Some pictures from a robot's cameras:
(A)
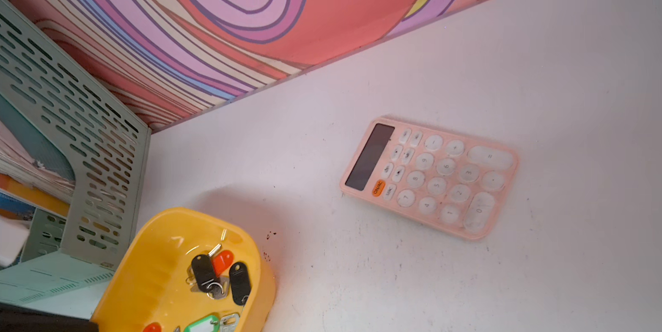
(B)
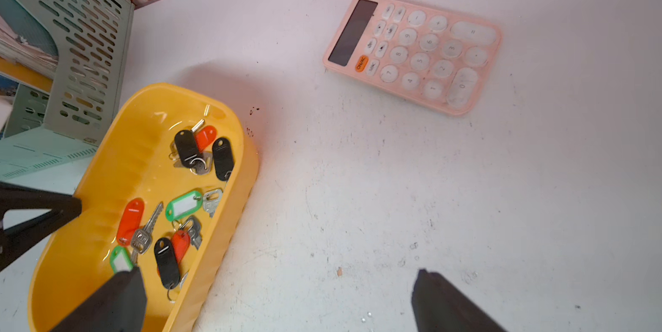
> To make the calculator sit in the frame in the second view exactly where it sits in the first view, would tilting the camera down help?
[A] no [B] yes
A
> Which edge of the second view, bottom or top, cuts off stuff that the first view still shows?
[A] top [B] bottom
A
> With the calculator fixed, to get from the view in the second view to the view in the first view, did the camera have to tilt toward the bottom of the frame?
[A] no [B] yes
A
